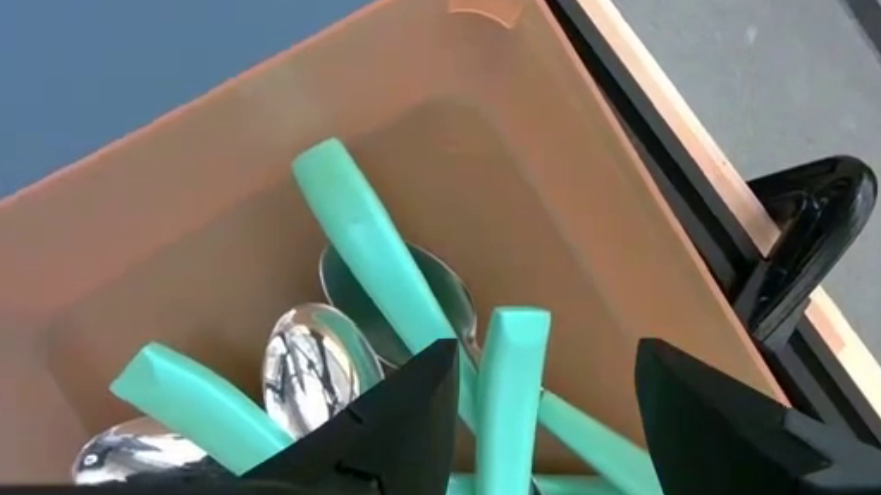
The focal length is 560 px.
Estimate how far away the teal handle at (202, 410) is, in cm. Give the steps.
True size ≈ 1.9 cm
Edge pixels: (185, 437), (223, 379)
Size in the image = √((223 - 185)² + (437 - 379)²) = 69 px
Depth = focal length × true size / size in the image = 560 × 1.9 / 69 = 15.4 cm
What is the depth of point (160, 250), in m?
0.180
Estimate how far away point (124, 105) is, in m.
0.188
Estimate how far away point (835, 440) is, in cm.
6.7
